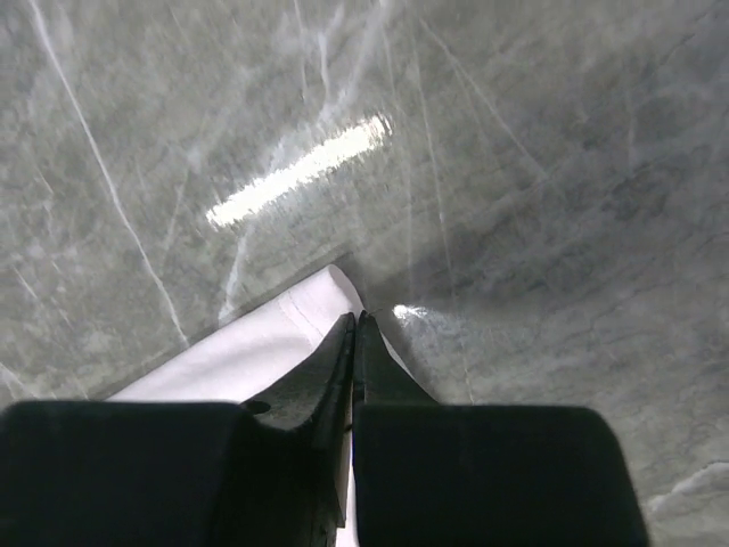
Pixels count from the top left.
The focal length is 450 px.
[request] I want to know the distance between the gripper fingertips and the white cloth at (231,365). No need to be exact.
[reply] Looks like 3 in.
